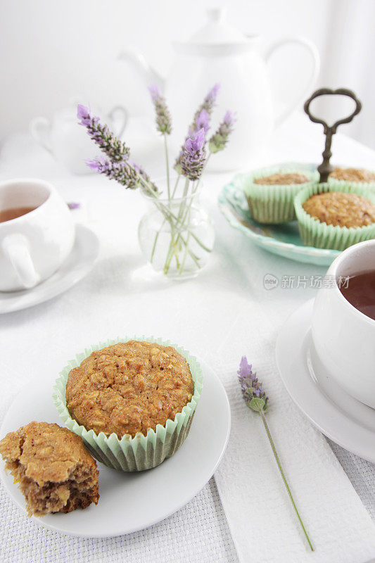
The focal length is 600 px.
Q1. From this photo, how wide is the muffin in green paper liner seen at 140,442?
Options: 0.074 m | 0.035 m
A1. 0.074 m

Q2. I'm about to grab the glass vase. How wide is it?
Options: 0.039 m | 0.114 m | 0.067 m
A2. 0.067 m

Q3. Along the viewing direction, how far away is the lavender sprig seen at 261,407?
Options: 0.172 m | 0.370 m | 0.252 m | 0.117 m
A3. 0.370 m

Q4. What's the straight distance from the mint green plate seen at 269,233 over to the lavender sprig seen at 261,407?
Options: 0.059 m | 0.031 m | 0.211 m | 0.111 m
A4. 0.211 m

